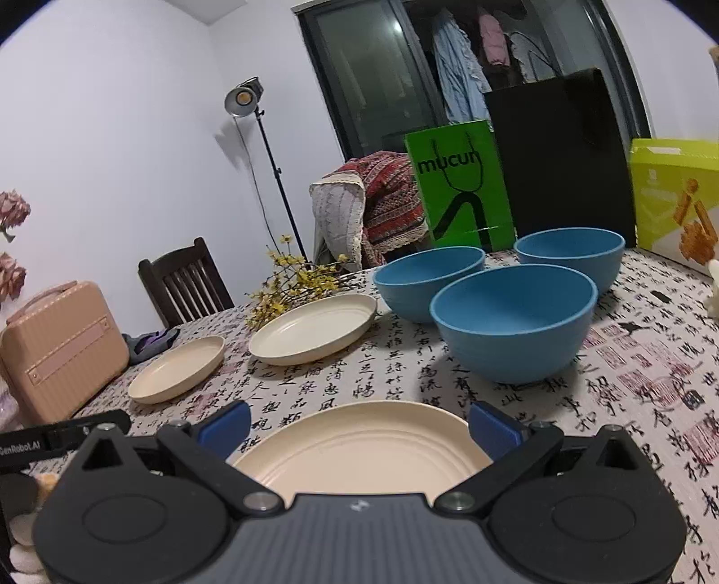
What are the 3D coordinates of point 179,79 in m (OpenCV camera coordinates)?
(-1.000, -1.352, 1.260)

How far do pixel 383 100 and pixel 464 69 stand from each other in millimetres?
915

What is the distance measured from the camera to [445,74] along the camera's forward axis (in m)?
2.16

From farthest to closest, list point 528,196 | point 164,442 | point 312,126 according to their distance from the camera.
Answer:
point 312,126
point 528,196
point 164,442

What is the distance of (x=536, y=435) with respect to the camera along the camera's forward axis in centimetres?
7.8

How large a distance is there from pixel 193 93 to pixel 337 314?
1.81 m

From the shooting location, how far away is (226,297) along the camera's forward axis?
1401 mm

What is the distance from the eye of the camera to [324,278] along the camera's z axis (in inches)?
26.46

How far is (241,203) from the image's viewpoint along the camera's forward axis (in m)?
1.85

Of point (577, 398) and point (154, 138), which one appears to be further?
point (154, 138)

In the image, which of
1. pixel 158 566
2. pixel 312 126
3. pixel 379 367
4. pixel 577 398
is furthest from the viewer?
pixel 312 126

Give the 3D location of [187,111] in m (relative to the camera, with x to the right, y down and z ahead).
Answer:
(-0.933, -1.149, 1.347)

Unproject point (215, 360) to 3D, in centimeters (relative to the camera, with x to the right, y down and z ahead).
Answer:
(-22.9, 5.6, 48.8)

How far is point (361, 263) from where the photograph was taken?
1106 millimetres

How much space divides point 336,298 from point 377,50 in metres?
2.12

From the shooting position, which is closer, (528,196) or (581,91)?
(581,91)

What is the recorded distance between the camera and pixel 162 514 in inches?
1.75

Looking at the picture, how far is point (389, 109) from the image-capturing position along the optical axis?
73.76 inches

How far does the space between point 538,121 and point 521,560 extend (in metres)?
0.69

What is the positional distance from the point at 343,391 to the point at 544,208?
529mm

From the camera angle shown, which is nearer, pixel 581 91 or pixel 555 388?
pixel 555 388

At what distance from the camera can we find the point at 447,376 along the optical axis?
32.4 centimetres

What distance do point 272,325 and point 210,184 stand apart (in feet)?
4.52
